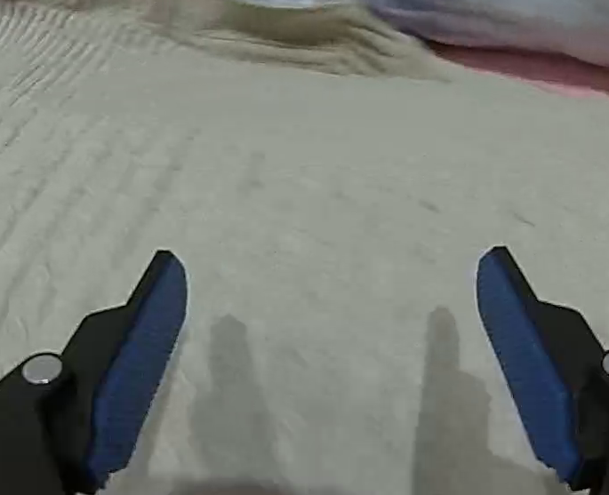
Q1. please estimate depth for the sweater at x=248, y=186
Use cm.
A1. 19.9 cm

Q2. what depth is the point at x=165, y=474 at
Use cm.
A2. 12.8 cm

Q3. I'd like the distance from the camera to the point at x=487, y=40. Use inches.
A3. 8.6 in

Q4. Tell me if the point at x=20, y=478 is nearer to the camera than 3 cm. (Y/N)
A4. N

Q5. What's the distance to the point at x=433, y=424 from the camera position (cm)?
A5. 14.0 cm

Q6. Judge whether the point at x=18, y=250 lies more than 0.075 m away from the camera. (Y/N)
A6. Y

